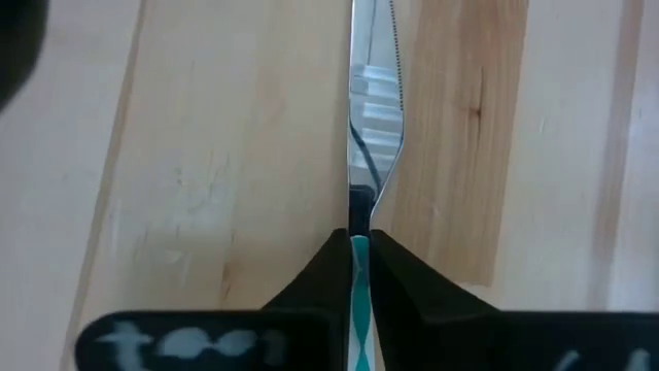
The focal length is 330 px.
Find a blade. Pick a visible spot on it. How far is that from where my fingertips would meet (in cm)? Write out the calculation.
Where the fingertips would meet: pixel (362, 247), depth ≈ 11.0 cm
Blade: pixel (376, 83), depth ≈ 9.8 cm
Ahead = object depth − fingertip depth = 9.8 − 11.0 = -1.2 cm
Right of the fingertips ≈ 0.3 cm
Down from the fingertips ≈ -5.0 cm
Total distance = √(ahead² + right² + down²) = √((-1.2)² + 0.3² + (-5.0)²) = 5.2 cm
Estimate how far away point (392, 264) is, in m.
0.079
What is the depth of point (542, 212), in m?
0.100
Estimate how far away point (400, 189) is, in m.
0.099
